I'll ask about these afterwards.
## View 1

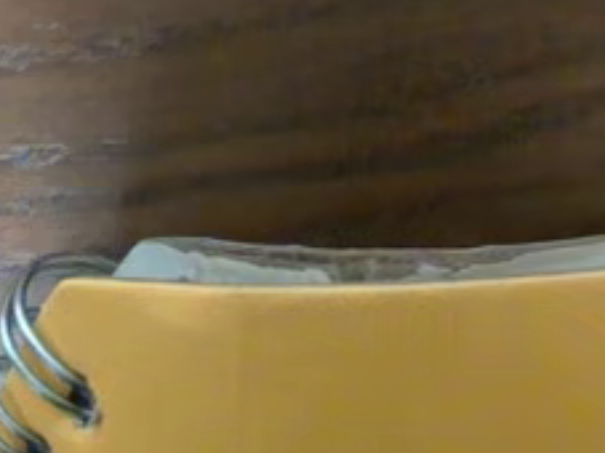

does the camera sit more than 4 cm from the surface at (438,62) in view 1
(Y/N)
Y

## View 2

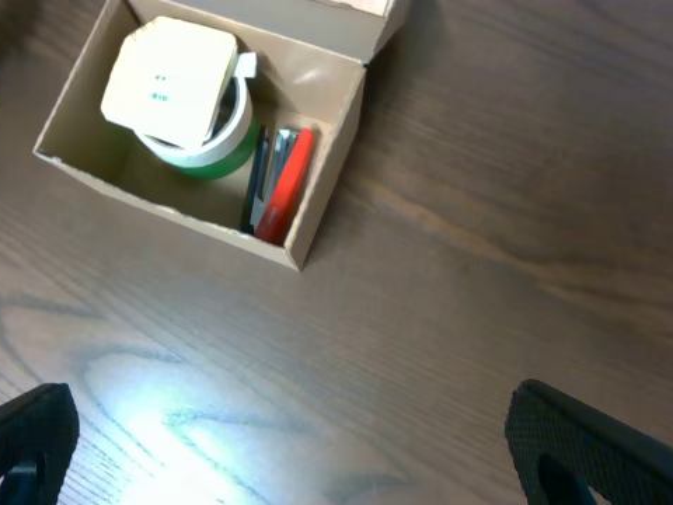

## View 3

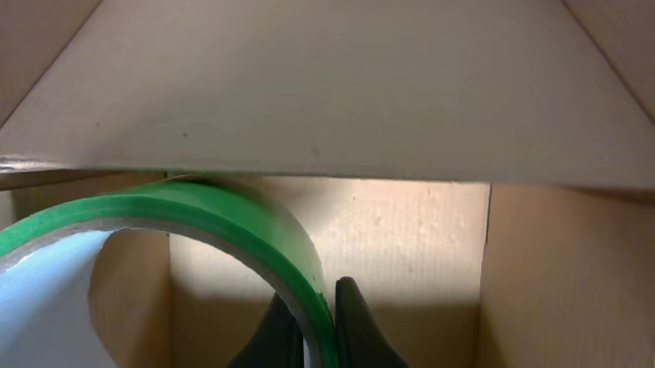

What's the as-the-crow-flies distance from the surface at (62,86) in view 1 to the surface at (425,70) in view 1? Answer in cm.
approx. 3.7 cm

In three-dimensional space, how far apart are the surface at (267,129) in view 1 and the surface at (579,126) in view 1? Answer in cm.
approx. 3.1 cm

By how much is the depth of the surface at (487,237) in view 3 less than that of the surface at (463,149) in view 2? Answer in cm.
20.6 cm

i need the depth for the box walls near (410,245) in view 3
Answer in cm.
approx. 19.0 cm

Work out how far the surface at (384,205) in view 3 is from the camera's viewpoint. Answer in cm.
approx. 18.7 cm

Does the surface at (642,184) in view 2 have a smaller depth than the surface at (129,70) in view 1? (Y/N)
N

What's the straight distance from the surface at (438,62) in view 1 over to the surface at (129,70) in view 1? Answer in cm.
approx. 3.1 cm

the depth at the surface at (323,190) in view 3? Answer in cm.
approx. 18.6 cm

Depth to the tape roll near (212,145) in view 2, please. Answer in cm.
approx. 31.1 cm

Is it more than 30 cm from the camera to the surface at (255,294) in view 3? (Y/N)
N

